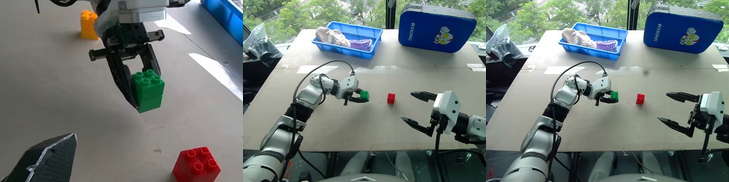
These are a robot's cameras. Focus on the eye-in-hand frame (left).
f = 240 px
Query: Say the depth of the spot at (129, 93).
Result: Around 27.6 centimetres.
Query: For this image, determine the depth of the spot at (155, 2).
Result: Around 24.2 centimetres.
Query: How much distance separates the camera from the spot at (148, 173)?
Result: Around 24.0 centimetres.
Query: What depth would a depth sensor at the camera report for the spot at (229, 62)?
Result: Around 41.9 centimetres.
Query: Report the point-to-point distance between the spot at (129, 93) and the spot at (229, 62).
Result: Around 23.6 centimetres.
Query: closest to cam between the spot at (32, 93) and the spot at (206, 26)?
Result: The spot at (32, 93).
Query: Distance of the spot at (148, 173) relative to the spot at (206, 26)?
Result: Around 39.9 centimetres.
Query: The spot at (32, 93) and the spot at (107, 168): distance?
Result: Around 14.6 centimetres.
